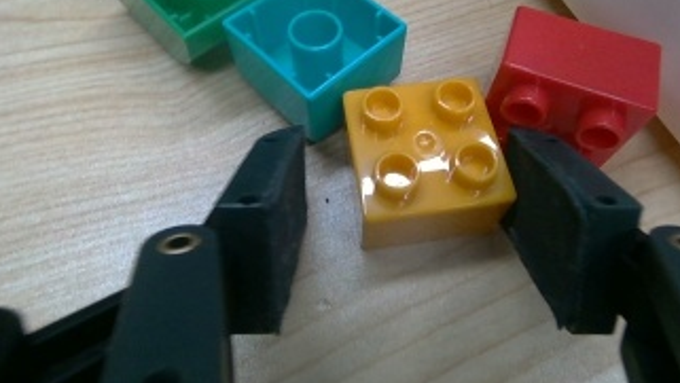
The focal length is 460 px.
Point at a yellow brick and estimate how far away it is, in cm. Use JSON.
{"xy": [431, 166], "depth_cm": 9.4}
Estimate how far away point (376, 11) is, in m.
0.111
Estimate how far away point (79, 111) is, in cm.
12.2
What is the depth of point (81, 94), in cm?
12.4
